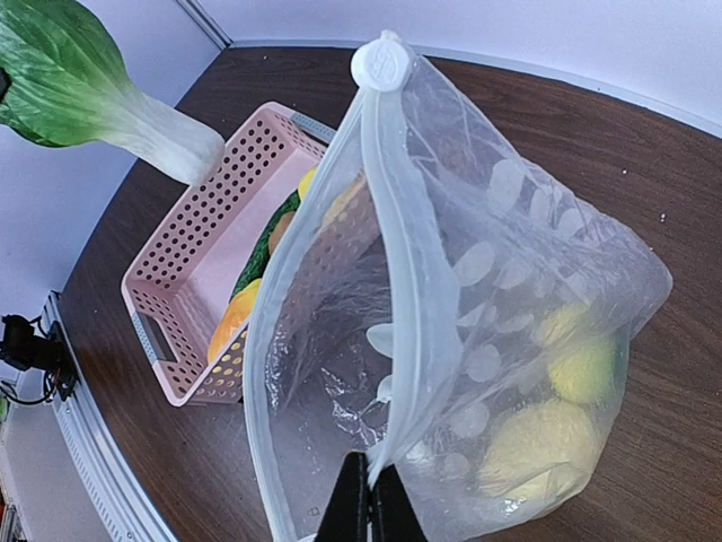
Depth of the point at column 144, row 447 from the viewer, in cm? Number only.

41.3

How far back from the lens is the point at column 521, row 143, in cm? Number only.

36.1

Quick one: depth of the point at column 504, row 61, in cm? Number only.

41.2

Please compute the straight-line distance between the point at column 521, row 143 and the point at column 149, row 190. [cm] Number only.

62.4

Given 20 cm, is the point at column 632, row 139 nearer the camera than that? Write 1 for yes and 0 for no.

0

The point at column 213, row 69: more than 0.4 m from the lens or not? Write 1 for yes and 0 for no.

1

